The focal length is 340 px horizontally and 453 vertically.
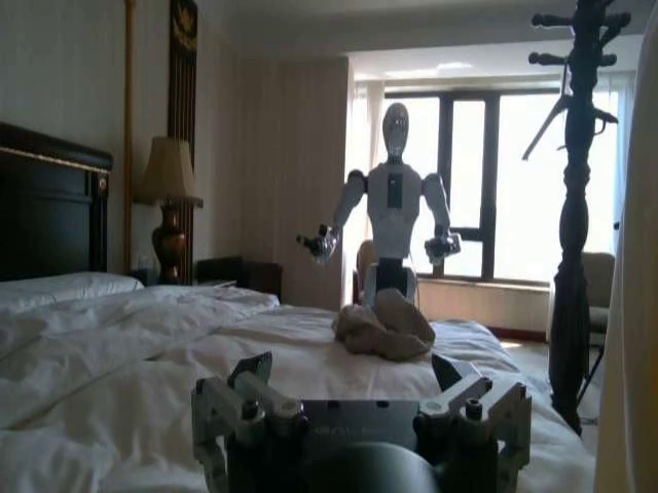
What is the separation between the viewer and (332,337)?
123.9 centimetres

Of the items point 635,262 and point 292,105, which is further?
point 292,105

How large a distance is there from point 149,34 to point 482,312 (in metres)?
3.971

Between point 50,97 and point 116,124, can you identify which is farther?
point 116,124

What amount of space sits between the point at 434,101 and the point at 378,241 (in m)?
3.099

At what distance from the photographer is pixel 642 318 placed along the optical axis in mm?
295

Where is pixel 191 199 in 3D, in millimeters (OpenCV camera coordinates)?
(-945, -266, 2223)

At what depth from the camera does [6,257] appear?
1492mm

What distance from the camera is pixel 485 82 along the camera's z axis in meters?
4.168

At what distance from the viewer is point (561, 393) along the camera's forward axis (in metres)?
1.060

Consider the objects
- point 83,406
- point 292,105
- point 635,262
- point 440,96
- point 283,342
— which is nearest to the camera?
point 635,262

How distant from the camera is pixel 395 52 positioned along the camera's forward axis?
333.0 cm

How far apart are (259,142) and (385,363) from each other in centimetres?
306.0

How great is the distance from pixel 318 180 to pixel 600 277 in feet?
10.097

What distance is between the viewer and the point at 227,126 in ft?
11.004

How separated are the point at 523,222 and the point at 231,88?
363.2cm

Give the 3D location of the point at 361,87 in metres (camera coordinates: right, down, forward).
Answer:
(0.358, -1.572, 4.232)

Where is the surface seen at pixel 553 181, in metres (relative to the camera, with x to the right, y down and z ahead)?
(2.683, -0.654, 4.041)

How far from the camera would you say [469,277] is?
4.273 metres

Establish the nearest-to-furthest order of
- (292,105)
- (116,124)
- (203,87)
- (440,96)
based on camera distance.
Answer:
(116,124) < (203,87) < (292,105) < (440,96)

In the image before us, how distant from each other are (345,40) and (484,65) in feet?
4.915

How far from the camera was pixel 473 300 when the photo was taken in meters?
4.134
